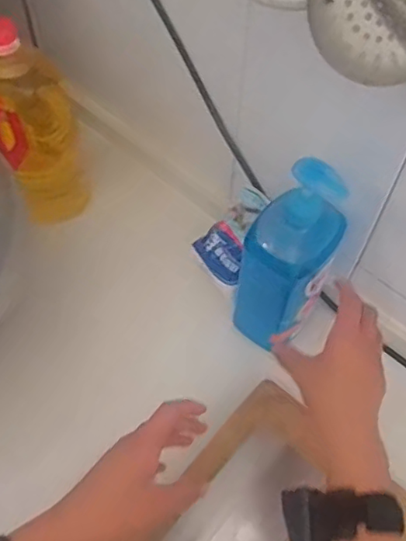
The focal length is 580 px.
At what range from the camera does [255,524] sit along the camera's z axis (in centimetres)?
61.0

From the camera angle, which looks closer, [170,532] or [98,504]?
[98,504]

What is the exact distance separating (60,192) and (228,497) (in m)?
0.439

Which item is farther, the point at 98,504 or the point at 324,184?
the point at 324,184

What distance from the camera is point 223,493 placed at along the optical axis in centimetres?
63.2

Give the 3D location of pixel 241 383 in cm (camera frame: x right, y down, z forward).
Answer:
(5.0, 14.4, 73.3)

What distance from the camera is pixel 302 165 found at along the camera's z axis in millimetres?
527

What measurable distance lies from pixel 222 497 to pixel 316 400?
0.216m

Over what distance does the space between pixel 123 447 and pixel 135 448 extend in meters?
0.010

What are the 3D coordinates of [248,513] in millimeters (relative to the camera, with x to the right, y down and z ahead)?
(49, 261, 617)

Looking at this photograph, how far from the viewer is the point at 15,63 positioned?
0.646m

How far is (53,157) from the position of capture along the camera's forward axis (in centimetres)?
73.1

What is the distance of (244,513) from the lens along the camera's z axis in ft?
2.025

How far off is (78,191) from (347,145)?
0.370 meters

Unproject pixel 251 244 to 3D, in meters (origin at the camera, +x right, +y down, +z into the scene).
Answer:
(0.053, -0.028, 0.609)

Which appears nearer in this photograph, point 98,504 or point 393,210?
point 98,504

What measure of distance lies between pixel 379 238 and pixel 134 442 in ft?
1.175

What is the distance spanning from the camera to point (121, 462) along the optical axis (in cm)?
47.8

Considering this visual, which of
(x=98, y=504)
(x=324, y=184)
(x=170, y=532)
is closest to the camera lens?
(x=98, y=504)

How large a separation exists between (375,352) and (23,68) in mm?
482

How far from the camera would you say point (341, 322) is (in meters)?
0.515

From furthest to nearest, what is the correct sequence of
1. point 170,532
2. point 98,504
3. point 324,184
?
point 170,532, point 324,184, point 98,504

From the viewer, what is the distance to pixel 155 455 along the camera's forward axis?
0.486 meters
